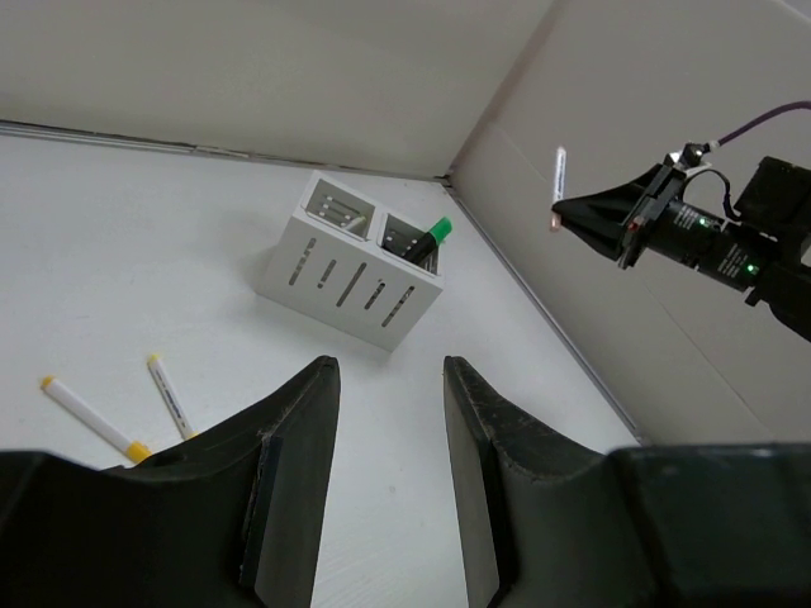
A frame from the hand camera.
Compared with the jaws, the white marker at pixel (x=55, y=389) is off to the left.
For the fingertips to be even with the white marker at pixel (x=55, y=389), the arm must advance 127 mm.
